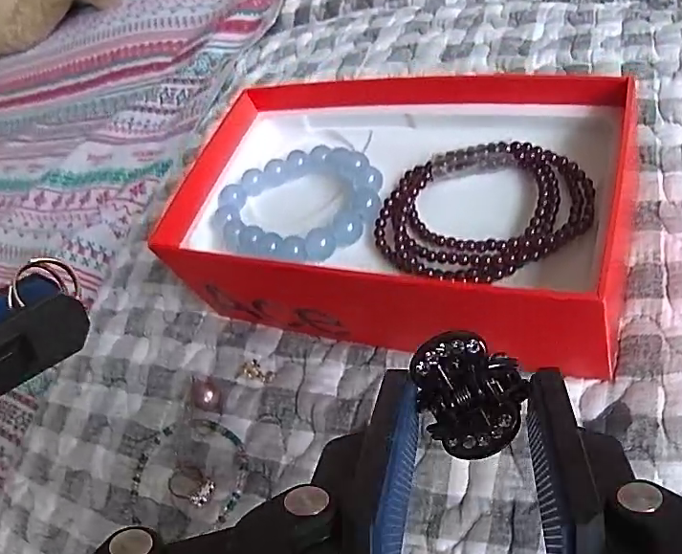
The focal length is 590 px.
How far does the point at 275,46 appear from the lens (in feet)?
1.380

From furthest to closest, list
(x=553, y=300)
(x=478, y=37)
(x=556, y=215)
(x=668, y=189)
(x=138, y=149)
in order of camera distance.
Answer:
(x=138, y=149) > (x=478, y=37) > (x=668, y=189) > (x=556, y=215) > (x=553, y=300)

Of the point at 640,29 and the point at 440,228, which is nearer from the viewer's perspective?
the point at 440,228

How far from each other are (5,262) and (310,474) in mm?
445

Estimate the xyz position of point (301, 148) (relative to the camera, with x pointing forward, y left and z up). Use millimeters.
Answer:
(263, 19, 57)

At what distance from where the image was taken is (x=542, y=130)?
205 millimetres

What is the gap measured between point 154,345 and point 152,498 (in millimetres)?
80

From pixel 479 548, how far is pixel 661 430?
7.2 centimetres

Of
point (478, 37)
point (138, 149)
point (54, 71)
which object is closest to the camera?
point (478, 37)

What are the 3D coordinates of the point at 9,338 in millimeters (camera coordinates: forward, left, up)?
(129, 84, -16)

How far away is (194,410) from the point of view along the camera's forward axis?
25.4 centimetres

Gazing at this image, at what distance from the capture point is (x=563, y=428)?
3.64 inches

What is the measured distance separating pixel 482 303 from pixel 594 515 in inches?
4.00

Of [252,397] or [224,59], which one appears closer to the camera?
[252,397]

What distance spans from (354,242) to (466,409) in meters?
0.106

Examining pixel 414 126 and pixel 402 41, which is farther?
pixel 402 41

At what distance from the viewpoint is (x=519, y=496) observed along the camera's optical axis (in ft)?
0.585

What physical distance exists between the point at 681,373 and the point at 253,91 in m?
0.224

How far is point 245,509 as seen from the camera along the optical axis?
0.713ft

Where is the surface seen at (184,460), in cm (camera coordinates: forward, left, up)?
(24.0, 7.0, -7.8)

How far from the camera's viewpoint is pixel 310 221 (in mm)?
238

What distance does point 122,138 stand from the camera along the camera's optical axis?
52.2 cm

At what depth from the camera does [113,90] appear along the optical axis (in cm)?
61.3
